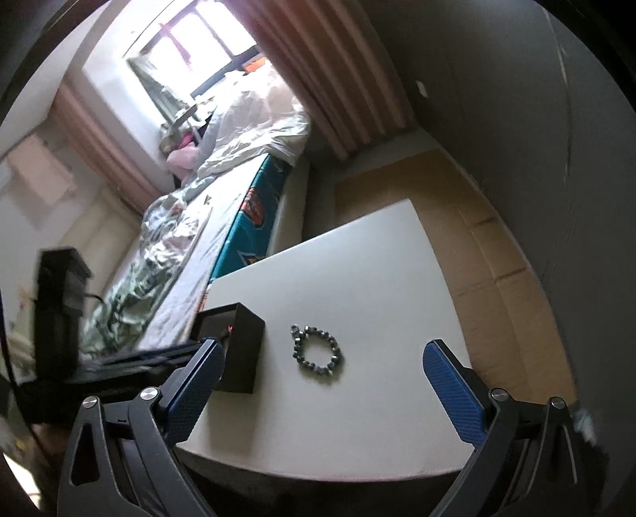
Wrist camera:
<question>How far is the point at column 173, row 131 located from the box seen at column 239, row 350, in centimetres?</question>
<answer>233.0</answer>
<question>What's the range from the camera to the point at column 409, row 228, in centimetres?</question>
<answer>32.2</answer>
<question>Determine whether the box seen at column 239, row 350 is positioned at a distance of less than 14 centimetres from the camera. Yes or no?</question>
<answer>No</answer>
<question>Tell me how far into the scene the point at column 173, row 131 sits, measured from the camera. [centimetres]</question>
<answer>166.7</answer>
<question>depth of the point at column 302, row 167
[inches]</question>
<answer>54.2</answer>
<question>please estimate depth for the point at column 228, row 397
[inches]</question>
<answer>11.8</answer>
